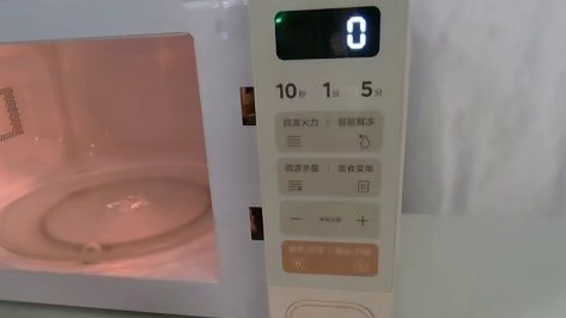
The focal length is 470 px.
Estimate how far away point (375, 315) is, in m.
0.300
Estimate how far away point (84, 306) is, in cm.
37.8
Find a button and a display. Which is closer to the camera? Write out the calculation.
Button: at (302, 218), depth ≈ 28.1 cm
Display: at (329, 32), depth ≈ 23.5 cm
Depths: 23.5 < 28.1
Closer to the camera: display
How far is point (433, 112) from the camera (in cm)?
57.5
